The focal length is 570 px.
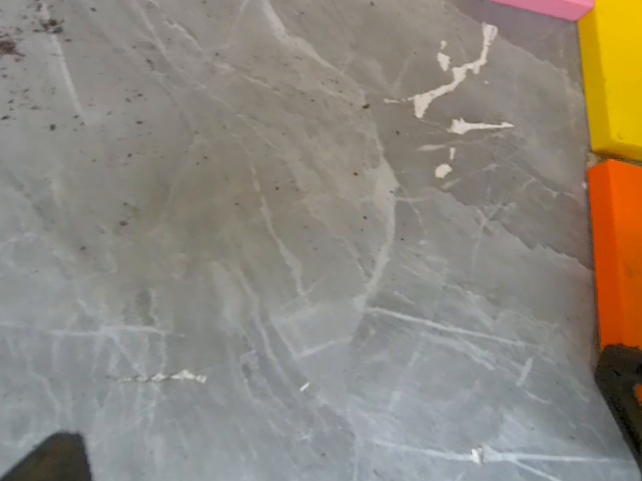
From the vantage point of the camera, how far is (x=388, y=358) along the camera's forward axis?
20.3 cm

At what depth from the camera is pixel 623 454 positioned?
0.727 feet

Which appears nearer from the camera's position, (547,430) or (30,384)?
(30,384)

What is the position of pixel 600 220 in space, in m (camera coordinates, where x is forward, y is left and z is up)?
(0.231, -0.116, 0.009)

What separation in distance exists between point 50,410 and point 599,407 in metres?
0.19

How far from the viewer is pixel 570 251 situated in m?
0.23

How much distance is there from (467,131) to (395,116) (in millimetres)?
32

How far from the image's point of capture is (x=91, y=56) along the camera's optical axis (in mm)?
192

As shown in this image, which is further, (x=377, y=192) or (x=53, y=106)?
(x=377, y=192)

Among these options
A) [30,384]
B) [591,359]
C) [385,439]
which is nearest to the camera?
[30,384]

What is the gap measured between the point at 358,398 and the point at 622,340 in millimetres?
104

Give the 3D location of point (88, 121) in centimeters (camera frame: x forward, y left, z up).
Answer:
(18.8, 7.6, 3.8)

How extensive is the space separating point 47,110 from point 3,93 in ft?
0.04

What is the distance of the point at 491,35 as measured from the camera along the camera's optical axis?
24.1 cm

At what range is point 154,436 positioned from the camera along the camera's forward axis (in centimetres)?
18.0

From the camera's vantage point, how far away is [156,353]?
7.23 inches

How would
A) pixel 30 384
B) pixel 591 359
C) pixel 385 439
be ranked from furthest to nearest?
pixel 591 359 → pixel 385 439 → pixel 30 384

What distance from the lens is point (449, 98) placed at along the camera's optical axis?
229 millimetres

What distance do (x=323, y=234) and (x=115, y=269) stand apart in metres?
0.07

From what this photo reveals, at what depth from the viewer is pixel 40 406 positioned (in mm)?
173

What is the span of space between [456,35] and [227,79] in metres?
0.10

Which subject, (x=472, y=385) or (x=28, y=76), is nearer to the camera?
(x=28, y=76)

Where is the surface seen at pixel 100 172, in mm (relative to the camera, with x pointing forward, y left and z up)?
(187, 70, 22)
